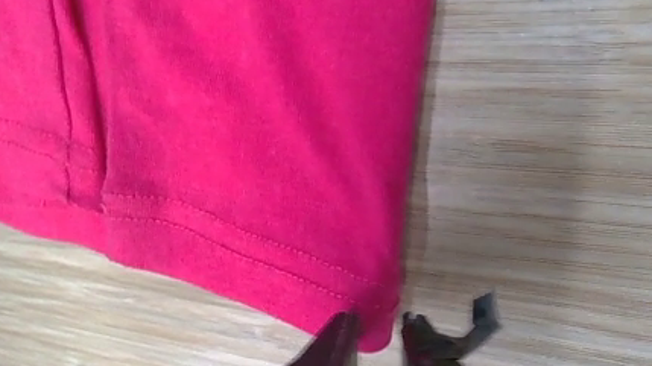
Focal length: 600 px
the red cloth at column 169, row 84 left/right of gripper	Left
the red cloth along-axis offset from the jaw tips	50 mm
